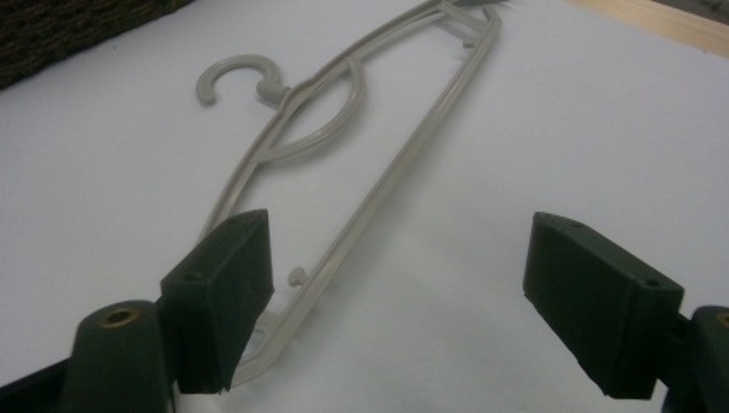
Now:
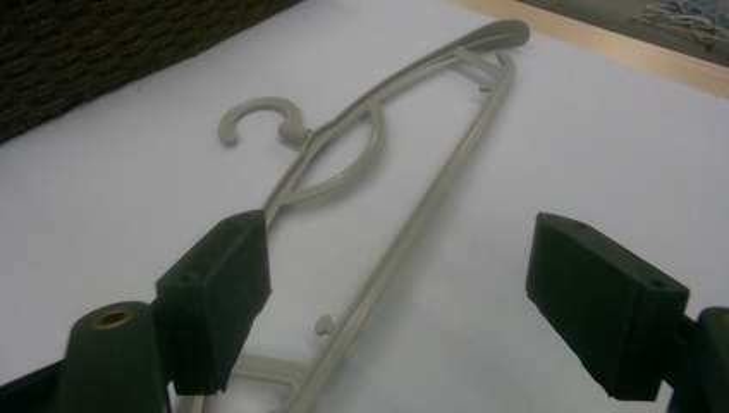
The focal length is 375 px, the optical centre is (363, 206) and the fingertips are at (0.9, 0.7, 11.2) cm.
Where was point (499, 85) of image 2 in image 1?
[483, 40]
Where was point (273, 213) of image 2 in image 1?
[250, 171]
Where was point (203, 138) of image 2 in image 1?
[181, 97]
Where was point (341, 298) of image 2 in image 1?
[314, 252]
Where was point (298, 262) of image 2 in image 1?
[274, 218]
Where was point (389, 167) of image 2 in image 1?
[368, 123]
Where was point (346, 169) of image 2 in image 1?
[324, 126]
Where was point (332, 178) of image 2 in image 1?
[310, 135]
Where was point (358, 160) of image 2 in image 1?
[336, 118]
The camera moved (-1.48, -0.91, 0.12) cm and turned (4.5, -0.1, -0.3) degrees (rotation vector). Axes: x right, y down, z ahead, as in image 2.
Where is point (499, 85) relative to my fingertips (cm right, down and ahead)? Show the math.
In image 1: (483, 40)
Lens distortion: small
With the camera's turn undone = (483, 40) rotated by (-4.5, 0.1, 0.3) degrees = (481, 75)
Parallax in x = 481 - 499 = -18 px
Pixels from centre = 481 - 363 = 118 px
Depth = (focal length · move right - pixels from centre · move ahead) / parallax = (375 · (-1.48) - 118 · 0.12) / (-18) = (-555 - 14.16) / (-18) = -569.16 / (-18) = 31.6 cm
Right of the camera = (x - centre x) · depth / focal length = (499 - 363) · 31.6 / 375 = 11.5 cm
Down from the camera = (y - centre y) · depth / focal length = (85 - 206) · 31.6 / 375 = -10.2 cm
Offset = (right, down, depth) - fingertips = (11.5, -10.2, 31.6) - (0.9, 0.7, 11.2) = (10.6, -10.9, 20.4) cm
Would the fingertips close on that exact spot? no
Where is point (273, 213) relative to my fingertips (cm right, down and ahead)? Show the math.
In image 1: (250, 171)
Lens distortion: small
With the camera's turn undone = (250, 171) rotated by (-4.5, 0.1, 0.3) degrees = (251, 200)
Parallax in x = 251 - 273 = -22 px
Pixels from centre = 251 - 363 = -112 px
Depth = (focal length · move right - pixels from centre · move ahead) / parallax = (375 · (-1.48) - (-112) · 0.12) / (-22) = (-555 - (-13.44)) / (-22) = -541.56 / (-22) = 24.6 cm
Right of the camera = (x - centre x) · depth / focal length = (273 - 363) · 24.6 / 375 = -5.9 cm
Down from the camera = (y - centre y) · depth / focal length = (213 - 206) · 24.6 / 375 = 0.5 cm
Offset = (right, down, depth) - fingertips = (-5.9, 0.5, 24.6) - (0.9, 0.7, 11.2) = (-6.8, -0.2, 13.4) cm
Would the fingertips close on that exact spot? no
